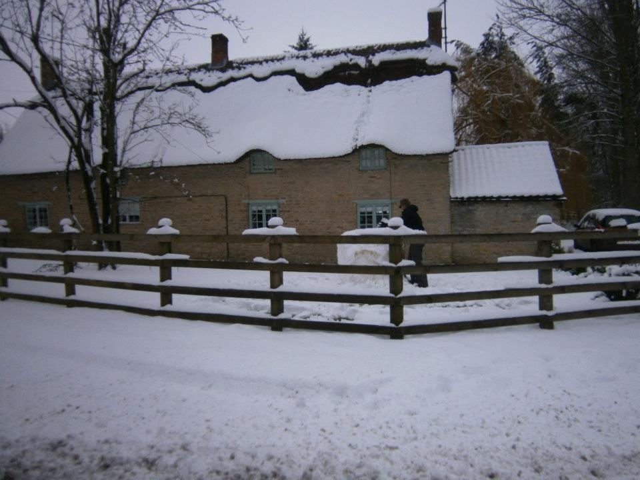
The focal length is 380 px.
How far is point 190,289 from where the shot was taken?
5.12 meters

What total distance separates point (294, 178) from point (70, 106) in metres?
7.44

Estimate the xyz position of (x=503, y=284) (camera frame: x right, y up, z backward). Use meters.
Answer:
(4.48, -1.09, -9.43)

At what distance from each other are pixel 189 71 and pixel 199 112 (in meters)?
3.21

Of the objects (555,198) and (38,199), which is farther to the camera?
(38,199)

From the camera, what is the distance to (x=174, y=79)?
18.0 metres

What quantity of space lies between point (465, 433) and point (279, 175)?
1310 centimetres

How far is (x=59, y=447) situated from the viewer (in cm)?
257

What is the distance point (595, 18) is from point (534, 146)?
210 inches

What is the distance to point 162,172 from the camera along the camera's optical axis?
15.8m

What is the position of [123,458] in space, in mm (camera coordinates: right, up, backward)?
(-1252, -1393, -2455)

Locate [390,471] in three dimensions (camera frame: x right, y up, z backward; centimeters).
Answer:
(43, -140, -233)

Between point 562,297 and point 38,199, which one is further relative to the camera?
point 38,199

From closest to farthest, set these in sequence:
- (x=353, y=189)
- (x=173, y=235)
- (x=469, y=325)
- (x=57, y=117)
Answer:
1. (x=469, y=325)
2. (x=173, y=235)
3. (x=57, y=117)
4. (x=353, y=189)

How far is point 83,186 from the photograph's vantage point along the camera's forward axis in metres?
16.7

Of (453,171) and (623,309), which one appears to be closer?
(623,309)

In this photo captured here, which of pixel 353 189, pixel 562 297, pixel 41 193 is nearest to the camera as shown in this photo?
pixel 562 297

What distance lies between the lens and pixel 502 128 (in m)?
23.4

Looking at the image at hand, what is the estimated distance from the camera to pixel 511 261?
4.71 meters

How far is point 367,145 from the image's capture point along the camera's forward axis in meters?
13.7

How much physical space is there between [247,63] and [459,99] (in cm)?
1391

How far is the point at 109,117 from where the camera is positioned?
11945 millimetres

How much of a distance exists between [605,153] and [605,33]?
1400 centimetres
